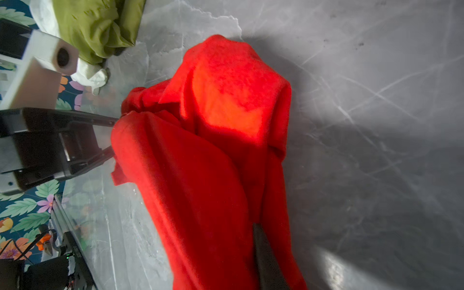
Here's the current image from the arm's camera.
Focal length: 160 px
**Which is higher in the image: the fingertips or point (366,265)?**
The fingertips are higher in the image.

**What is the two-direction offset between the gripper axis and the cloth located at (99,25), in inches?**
Aligning the claw with the cloth located at (99,25) in the end effector's frame takes 9.6 in left and 5.0 in up.

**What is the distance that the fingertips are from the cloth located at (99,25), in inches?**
The gap between the jaw tips and the cloth located at (99,25) is about 15.3 in.

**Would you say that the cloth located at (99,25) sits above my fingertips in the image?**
Yes.

